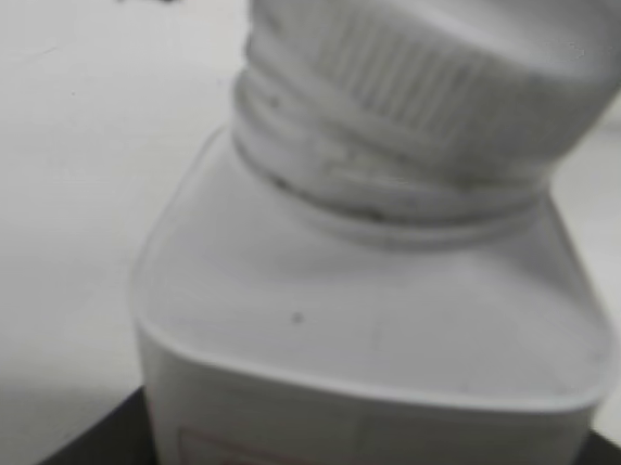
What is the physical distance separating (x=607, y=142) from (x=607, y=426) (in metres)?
0.204

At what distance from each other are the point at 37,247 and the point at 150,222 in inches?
1.51

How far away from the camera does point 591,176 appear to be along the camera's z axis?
272mm

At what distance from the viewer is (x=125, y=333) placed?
162 mm

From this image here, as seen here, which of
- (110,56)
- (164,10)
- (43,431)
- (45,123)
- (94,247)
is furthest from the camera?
(164,10)

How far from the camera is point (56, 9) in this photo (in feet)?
1.240

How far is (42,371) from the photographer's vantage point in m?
0.148

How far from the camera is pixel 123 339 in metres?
0.160

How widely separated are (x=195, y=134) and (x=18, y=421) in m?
0.159

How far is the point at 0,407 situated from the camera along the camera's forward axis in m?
0.137

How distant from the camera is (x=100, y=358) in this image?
0.154 metres

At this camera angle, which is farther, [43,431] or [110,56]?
[110,56]

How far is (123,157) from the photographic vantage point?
0.238 metres

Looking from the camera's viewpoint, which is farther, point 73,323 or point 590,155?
point 590,155

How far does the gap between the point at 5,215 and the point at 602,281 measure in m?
0.226

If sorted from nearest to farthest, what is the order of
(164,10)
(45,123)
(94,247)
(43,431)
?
(43,431) < (94,247) < (45,123) < (164,10)

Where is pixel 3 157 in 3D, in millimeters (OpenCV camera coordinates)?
(-129, -32, 227)

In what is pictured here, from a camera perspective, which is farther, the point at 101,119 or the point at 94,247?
the point at 101,119

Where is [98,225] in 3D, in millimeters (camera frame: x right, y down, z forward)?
(-78, -3, 199)

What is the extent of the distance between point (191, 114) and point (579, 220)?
195 mm

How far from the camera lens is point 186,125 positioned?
0.268 meters

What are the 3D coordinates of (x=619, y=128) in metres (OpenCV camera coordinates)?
(0.189, -0.064, 0.323)
